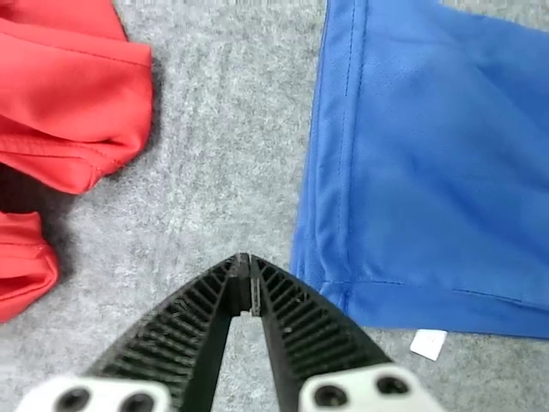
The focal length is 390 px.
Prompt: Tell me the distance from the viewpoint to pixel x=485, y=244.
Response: About 7.8 inches.

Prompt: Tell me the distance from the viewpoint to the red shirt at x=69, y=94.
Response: About 7.0 inches.

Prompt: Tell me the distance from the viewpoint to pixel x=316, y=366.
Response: About 3.2 inches.

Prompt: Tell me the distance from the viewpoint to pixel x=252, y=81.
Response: About 8.0 inches.

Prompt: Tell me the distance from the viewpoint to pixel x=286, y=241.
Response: About 8.2 inches.

